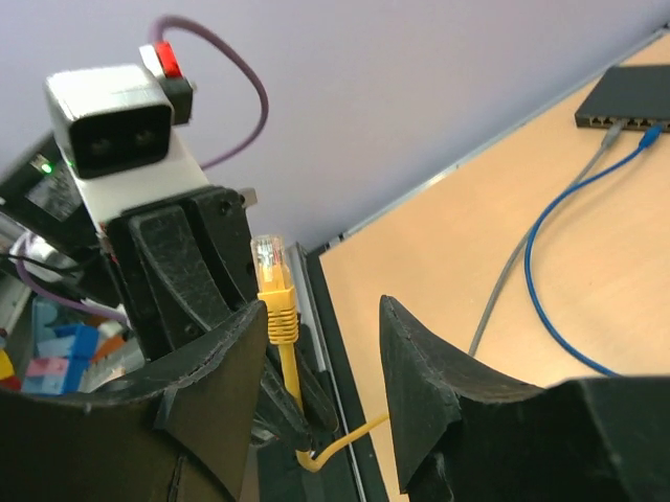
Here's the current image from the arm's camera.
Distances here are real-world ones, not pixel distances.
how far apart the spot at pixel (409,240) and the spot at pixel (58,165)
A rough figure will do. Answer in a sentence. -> The real-world distance between the spot at pixel (409,240) and the spot at pixel (58,165) is approximately 481 mm.
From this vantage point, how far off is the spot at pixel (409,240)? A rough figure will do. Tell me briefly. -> The spot at pixel (409,240) sits 623 mm from the camera.
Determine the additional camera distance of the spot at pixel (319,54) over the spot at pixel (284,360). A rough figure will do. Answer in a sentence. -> The spot at pixel (319,54) is more remote from the camera than the spot at pixel (284,360) by 404 mm.
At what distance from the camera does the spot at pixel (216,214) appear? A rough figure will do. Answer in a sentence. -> The z-distance from the camera to the spot at pixel (216,214) is 195 mm.
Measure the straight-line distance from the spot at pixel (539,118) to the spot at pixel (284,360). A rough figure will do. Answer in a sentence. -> The spot at pixel (539,118) and the spot at pixel (284,360) are 620 mm apart.
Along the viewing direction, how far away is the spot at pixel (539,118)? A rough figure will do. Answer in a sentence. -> Seen from the camera, the spot at pixel (539,118) lies at a depth of 629 mm.
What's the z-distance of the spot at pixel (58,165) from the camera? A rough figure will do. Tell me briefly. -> The depth of the spot at pixel (58,165) is 218 mm.
